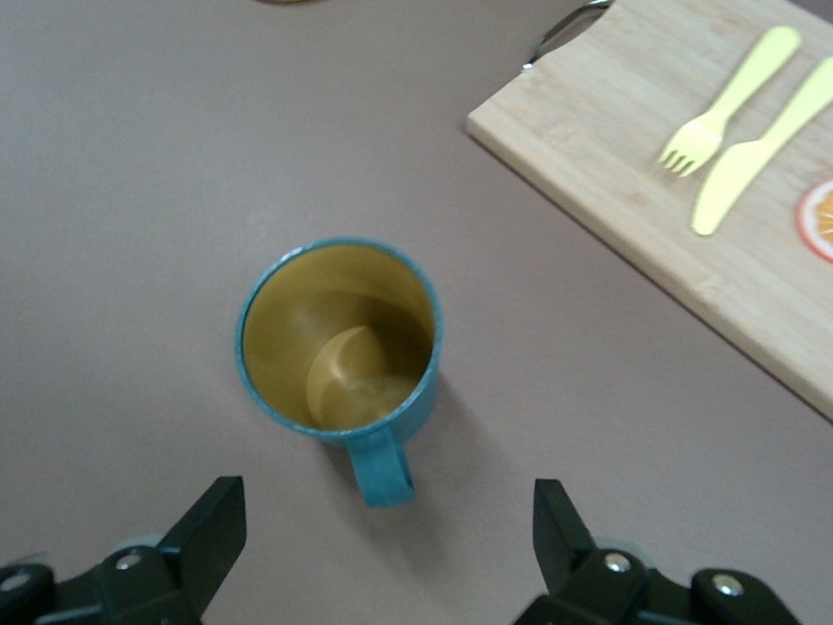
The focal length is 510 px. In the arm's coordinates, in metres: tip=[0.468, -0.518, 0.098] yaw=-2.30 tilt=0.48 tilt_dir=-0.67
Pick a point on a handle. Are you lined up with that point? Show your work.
Handle: pixel (378, 455)
Spot straight below the gripper: (409, 515)
Gap right in the picture: about -0.007 m
Gap up in the picture: about 0.021 m
Picture right, in the arm's axes = (cos(yaw), sin(yaw)) = (cos(-2.30), sin(-2.30)) = (-0.666, -0.746)
Picture up, in the arm's axes = (-sin(yaw), cos(yaw)) = (0.746, -0.666)
Move = gap right * picture right + gap up * picture up = -0.007 * (-0.666, -0.746) + 0.021 * (0.746, -0.666) = (0.020, -0.009) m
Target = tip + move = (0.468, -0.518) + (0.020, -0.009) = (0.488, -0.527) m
Length of the move = sqrt(0.020^2 + (-0.009)^2) = 0.022 m
Lined up (within 0.02 m)? 0.022 >= 0.02, so no
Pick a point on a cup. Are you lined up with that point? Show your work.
Cup: pixel (340, 326)
Spot straight below the gripper: (409, 515)
Gap right in the picture: about -0.038 m
Gap up in the picture: about 0.103 m
Picture right, in the arm's axes = (cos(yaw), sin(yaw)) = (cos(-2.30), sin(-2.30)) = (-0.666, -0.746)
Picture up, in the arm's axes = (-sin(yaw), cos(yaw)) = (0.746, -0.666)
Move = gap right * picture right + gap up * picture up = -0.038 * (-0.666, -0.746) + 0.103 * (0.746, -0.666) = (0.102, -0.040) m
Target = tip + move = (0.468, -0.518) + (0.102, -0.040) = (0.570, -0.558) m
Length of the move = sqrt(0.102^2 + (-0.040)^2) = 0.110 m
Lined up (within 0.02 m)? 0.110 >= 0.02, so no
